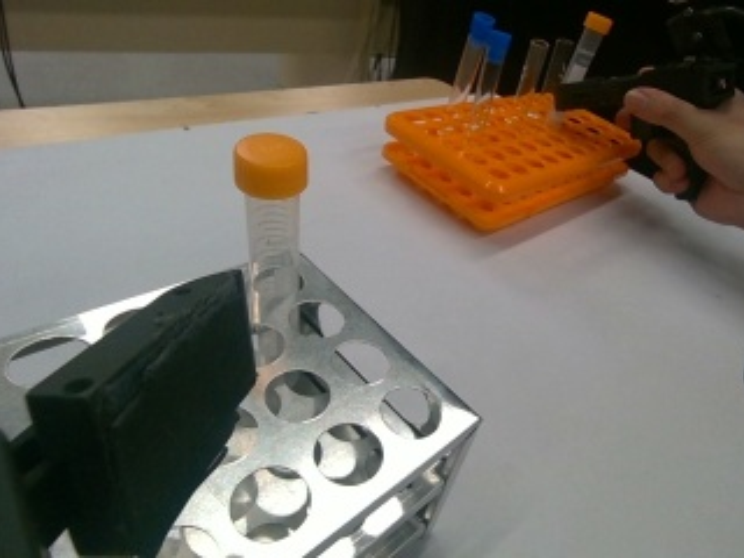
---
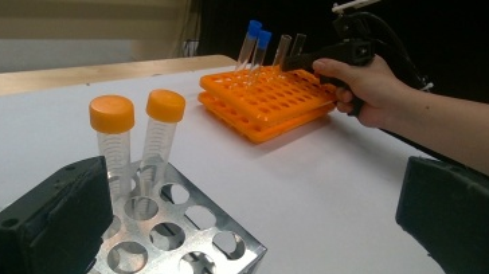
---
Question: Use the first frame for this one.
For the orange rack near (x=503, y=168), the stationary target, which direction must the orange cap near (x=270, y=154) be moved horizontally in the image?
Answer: Right.

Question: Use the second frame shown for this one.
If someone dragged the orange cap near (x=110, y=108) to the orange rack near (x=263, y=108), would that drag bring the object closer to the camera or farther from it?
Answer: Farther.

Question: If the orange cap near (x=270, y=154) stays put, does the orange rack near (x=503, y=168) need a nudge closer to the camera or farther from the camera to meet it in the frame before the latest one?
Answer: Closer.

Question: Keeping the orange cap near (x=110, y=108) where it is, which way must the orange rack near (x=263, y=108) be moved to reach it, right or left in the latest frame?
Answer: Left.

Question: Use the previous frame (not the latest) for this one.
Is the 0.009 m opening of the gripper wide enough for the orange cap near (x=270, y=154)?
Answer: No.

